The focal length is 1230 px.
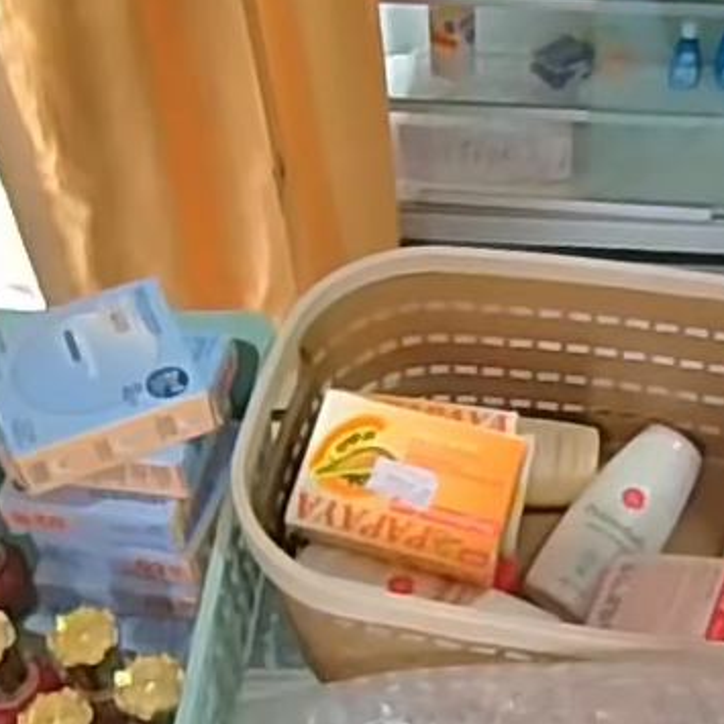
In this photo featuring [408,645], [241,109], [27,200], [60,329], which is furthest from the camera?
[241,109]

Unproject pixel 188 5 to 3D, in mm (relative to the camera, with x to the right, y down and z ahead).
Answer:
(-152, -318, 1150)

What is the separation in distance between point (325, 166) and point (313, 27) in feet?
0.552

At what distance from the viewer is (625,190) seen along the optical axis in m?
1.978

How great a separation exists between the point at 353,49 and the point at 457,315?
3.478 ft

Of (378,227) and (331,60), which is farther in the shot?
(378,227)

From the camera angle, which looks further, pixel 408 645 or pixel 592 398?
pixel 592 398

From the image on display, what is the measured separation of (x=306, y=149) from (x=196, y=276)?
0.784ft

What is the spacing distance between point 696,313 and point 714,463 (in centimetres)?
7.6

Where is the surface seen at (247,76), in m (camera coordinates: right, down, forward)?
(-0.108, -0.276, 1.237)

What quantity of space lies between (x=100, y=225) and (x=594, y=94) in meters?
0.998

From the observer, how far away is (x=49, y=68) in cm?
105.9

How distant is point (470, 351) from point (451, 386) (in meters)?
0.020

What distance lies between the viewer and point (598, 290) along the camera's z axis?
1.548 ft

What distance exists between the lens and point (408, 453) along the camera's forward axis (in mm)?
425

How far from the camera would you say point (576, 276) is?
18.58 inches

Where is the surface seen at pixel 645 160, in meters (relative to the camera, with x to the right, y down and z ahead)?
(0.466, -0.332, 2.003)

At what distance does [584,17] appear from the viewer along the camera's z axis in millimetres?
1833

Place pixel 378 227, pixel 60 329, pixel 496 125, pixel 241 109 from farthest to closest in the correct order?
pixel 496 125 > pixel 378 227 > pixel 241 109 > pixel 60 329

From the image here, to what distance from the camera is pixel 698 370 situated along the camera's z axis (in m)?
0.480

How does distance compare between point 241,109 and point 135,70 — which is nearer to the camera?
point 135,70

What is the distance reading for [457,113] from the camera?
1.975 meters

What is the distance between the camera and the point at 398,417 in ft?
1.417
